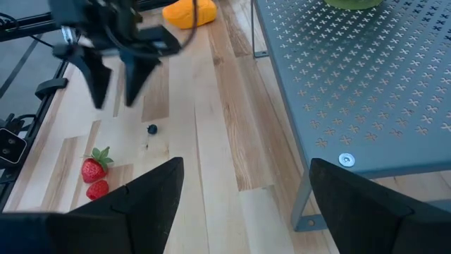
- How far must the end effector move forward until its tips are level with the larger strawberry @ x=94, y=168 (inches)?
- approx. 6.7 in
- camera to the small dark blue berry distance pls
I need it in inches.
- approx. 14.0 in
- In tool terms, how much left/right and up/down until the tool tip points at the larger strawberry @ x=94, y=168 (inches)?
- 7.3 in to the left, 3.9 in down
- How much left-right adjustment before the fingers are lined up with the small dark blue berry (inches)?
- 5.0 in to the left
